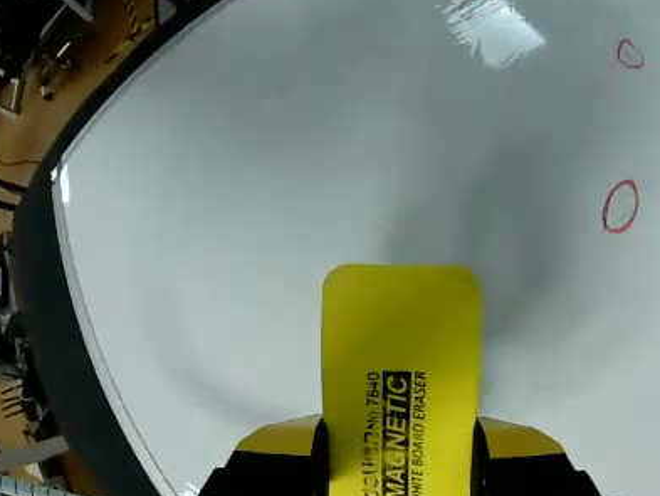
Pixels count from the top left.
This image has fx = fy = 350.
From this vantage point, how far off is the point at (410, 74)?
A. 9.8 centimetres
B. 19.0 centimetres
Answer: B.
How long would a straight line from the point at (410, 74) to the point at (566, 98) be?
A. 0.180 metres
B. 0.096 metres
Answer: B.
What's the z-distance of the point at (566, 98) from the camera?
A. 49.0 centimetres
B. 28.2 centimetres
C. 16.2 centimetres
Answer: C.
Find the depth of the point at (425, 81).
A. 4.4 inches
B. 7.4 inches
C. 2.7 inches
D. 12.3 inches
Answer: B.
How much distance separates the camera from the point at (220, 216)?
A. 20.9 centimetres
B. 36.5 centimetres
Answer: A.
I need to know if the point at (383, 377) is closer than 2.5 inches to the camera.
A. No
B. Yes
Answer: A.
